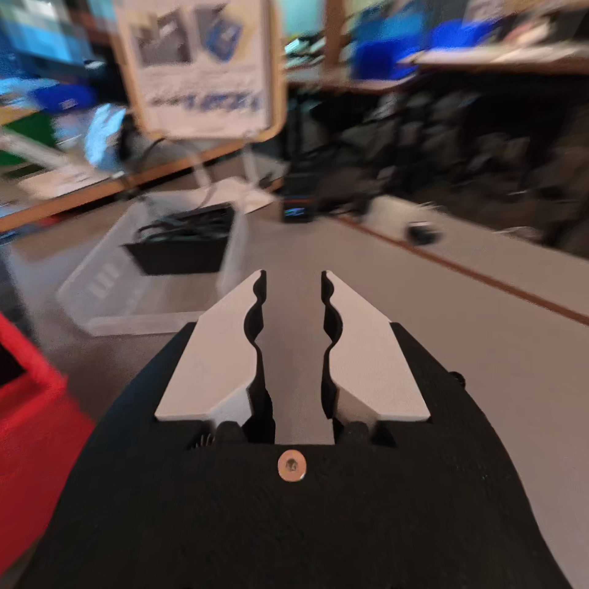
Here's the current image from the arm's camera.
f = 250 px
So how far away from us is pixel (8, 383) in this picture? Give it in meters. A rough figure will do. 0.23
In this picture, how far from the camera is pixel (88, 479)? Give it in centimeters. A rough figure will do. 5
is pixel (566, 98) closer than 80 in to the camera Yes
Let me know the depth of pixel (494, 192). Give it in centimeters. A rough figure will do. 205
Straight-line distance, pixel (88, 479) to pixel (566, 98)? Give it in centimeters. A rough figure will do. 176
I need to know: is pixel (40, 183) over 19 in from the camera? Yes
